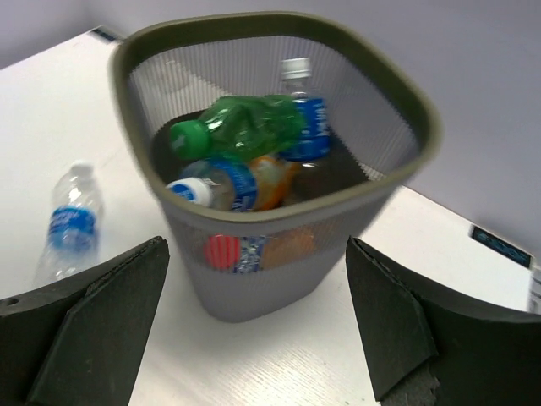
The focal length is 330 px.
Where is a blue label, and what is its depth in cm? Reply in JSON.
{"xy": [72, 227], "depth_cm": 45.0}
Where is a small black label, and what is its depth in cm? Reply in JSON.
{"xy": [489, 240], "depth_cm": 59.1}
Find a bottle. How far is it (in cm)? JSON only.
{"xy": [70, 253], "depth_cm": 45.1}
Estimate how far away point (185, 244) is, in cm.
27.3
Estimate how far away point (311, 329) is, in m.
0.464
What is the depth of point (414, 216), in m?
0.603
